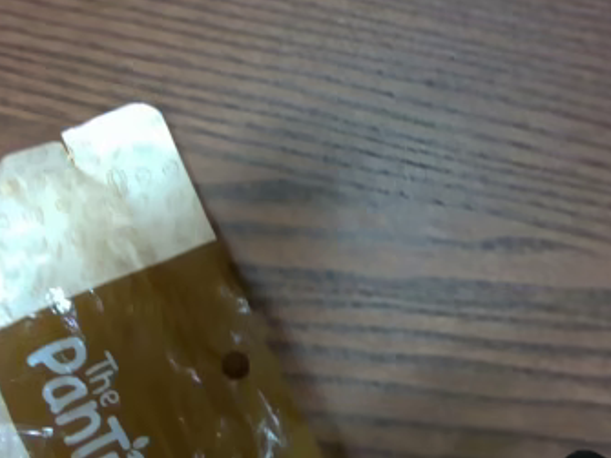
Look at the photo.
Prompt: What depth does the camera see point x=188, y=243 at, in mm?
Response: approx. 163 millimetres

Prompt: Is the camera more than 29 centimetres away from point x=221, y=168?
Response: no

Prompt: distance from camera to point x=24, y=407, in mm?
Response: approx. 137 millimetres

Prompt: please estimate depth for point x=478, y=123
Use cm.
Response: approx. 17.7 centimetres

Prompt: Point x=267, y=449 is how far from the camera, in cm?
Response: approx. 15.5 centimetres

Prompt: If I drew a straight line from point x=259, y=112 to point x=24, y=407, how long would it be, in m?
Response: approx. 0.102 metres

